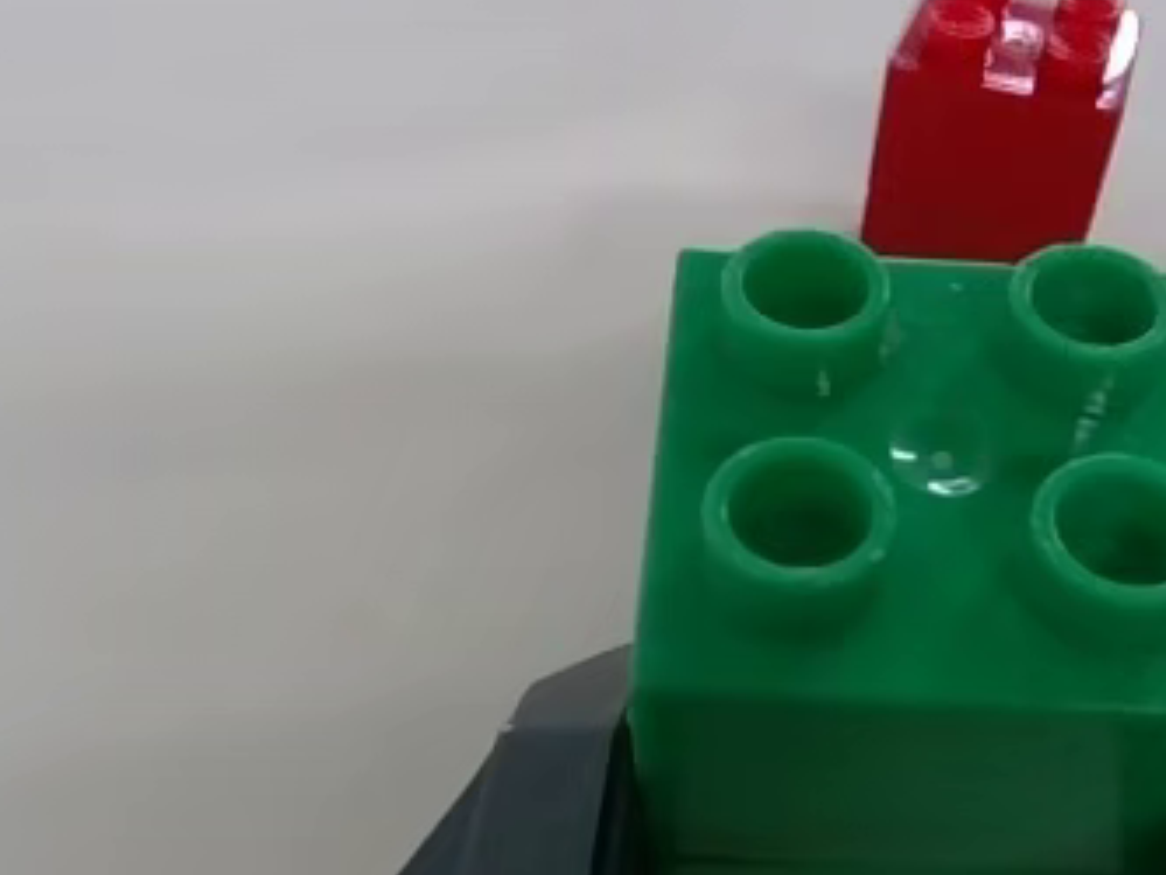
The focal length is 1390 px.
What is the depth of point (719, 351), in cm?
8.6
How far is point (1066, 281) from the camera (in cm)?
8.7
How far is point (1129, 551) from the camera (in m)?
0.077
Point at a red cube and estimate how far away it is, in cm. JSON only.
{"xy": [1003, 103], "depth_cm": 18.4}
